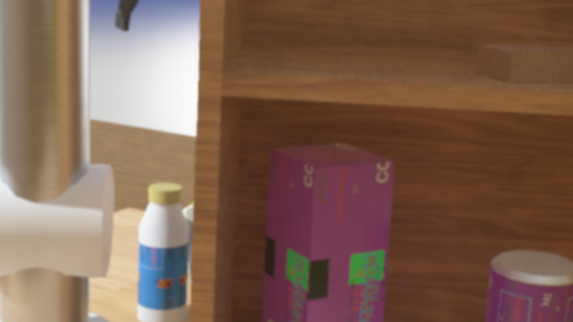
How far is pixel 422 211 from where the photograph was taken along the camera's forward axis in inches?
31.37

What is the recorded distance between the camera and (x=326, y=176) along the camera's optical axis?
25.58 inches

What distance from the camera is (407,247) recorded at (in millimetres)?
804

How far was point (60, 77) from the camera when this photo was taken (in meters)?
0.677

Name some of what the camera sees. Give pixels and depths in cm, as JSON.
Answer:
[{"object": "box", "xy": [542, 64], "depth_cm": 62.6}, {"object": "bottle", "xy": [163, 258], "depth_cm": 86.3}]

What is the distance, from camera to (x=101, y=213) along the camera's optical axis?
702mm

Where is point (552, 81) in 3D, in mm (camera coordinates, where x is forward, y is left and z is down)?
(632, -185, -55)

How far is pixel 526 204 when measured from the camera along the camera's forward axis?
0.793 metres

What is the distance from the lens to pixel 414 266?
808mm

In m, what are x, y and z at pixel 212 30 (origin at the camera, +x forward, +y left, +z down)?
(0.591, 0.047, -0.083)

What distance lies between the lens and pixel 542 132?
0.779 meters
